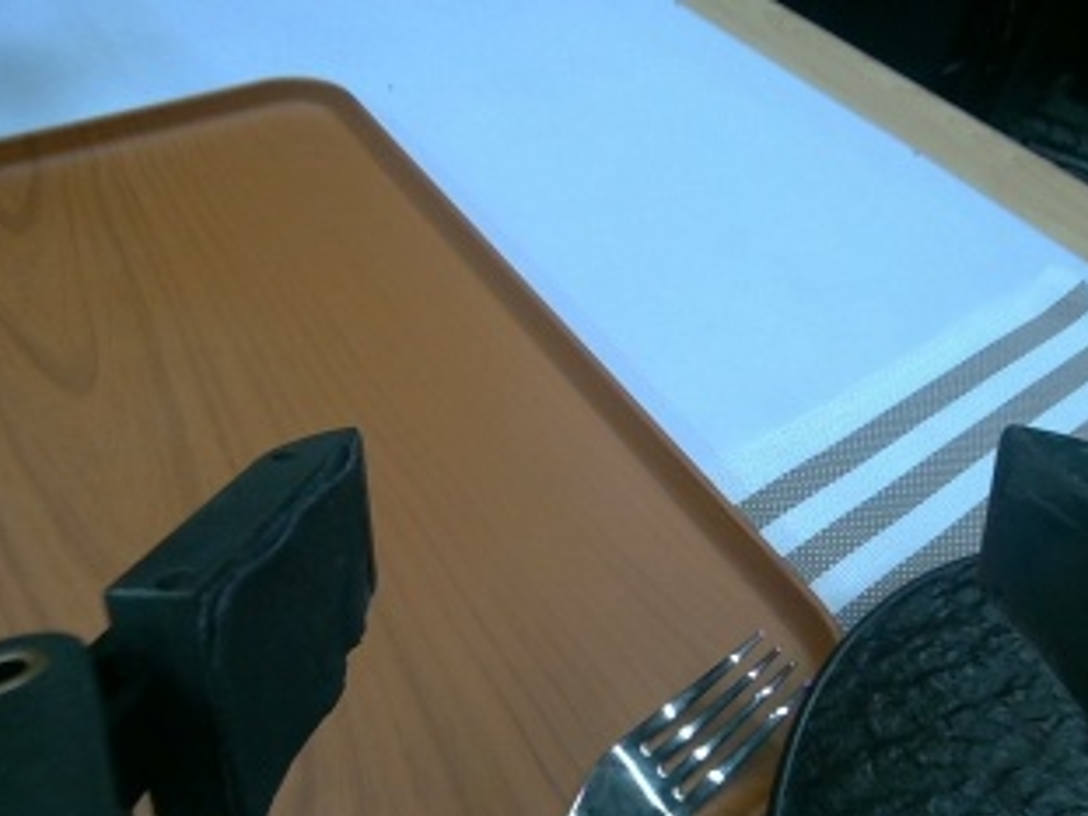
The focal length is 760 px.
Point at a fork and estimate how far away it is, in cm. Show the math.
Location: (641, 796)
Endpoints: (644, 723), (713, 793)
Span in pixels = √((713 − 644)² + (793 − 723)²) = 98 px
True span ≈ 2.3 cm
Depth = focal length × true span ÷ span in pixels = 760 × 2.3 ÷ 98 = 17.8 cm
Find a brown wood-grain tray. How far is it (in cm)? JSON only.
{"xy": [183, 281], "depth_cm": 29.1}
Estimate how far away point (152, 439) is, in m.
0.244
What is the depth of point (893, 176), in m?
0.380
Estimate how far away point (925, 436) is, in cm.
27.2
